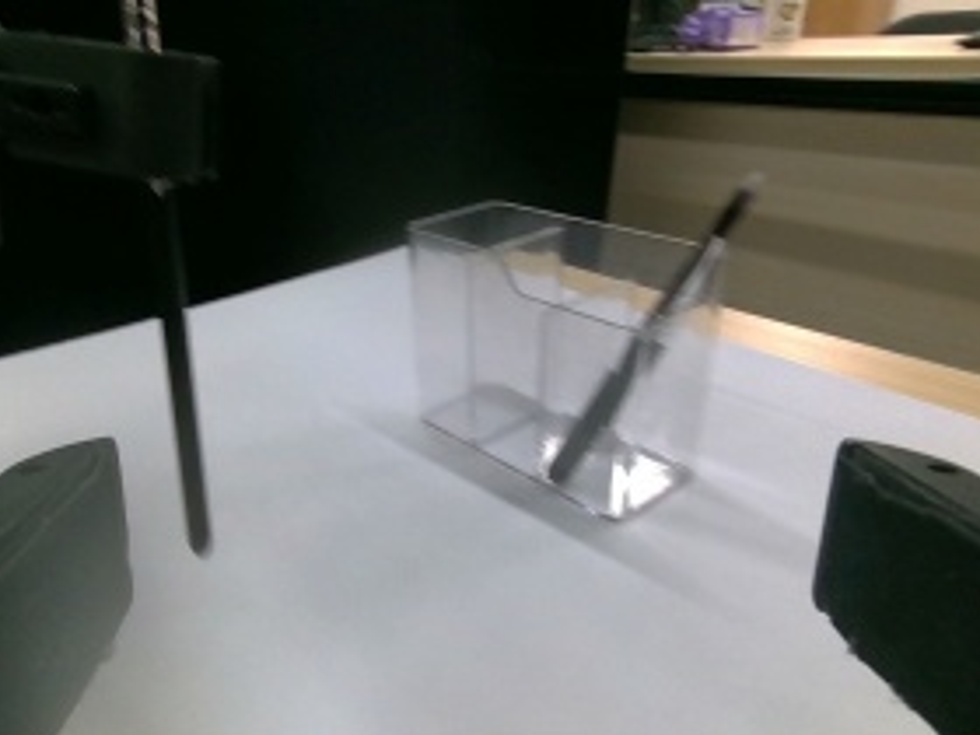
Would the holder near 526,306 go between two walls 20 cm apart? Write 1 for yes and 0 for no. 1
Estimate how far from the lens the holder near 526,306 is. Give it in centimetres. I'd estimate 29.8 cm.
